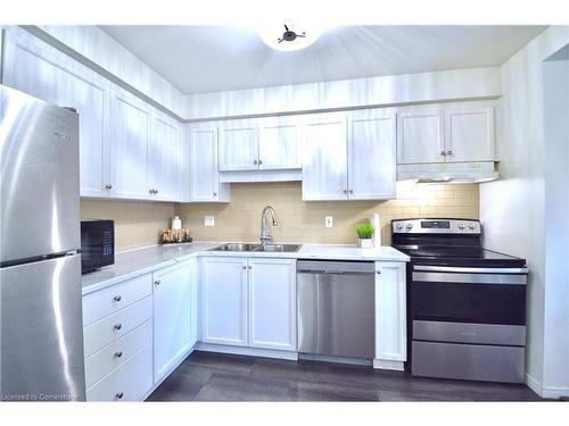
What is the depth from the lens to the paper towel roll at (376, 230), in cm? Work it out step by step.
Opposite edges: (374, 213), (378, 248)
True span parallel to the image plane ≈ 33.5 cm
Apparent span = √((378 - 374)² + (248 - 213)²) = 35 px
Focal length ≈ 250 px
Depth = focal length × true span / apparent span = 250 × 33.5 / 35 = 239.3 cm
